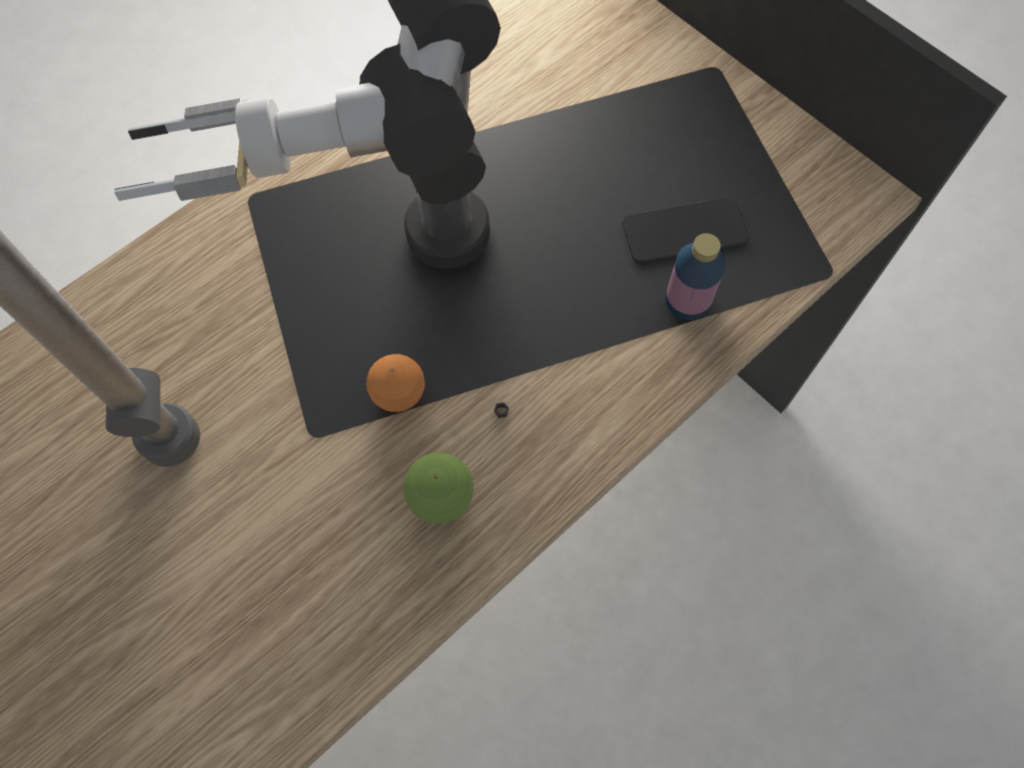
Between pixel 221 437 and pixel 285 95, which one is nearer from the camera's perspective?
pixel 221 437

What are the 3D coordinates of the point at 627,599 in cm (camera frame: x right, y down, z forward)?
(22.3, 41.6, 172.3)

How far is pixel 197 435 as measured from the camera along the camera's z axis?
41.52 inches

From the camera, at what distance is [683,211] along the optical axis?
3.867 ft

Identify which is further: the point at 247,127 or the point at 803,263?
the point at 803,263

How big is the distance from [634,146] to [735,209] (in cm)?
16.8

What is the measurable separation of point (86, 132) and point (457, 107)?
1.746 metres

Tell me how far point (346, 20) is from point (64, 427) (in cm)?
161.6

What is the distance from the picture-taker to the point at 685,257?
3.413 ft

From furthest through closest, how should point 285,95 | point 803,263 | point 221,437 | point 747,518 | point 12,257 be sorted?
point 285,95 → point 747,518 → point 803,263 → point 221,437 → point 12,257

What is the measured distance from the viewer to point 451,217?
109.2cm

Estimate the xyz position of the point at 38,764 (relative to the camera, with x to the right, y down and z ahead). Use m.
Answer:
(-0.489, 0.393, 0.924)

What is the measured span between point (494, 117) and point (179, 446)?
2.024 ft

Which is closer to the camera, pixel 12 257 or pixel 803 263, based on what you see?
pixel 12 257

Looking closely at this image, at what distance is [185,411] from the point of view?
104.6 cm

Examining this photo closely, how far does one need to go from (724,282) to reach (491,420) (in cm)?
35.1

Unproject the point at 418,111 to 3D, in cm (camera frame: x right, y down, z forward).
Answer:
(-8.3, -24.3, 79.8)

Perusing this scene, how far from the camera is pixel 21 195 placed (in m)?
2.125

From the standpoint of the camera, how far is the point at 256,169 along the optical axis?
834 mm

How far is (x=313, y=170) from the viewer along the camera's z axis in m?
1.224

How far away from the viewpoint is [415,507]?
0.975m

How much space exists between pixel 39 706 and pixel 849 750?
133.0cm

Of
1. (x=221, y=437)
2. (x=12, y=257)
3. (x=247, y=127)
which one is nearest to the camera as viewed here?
(x=12, y=257)
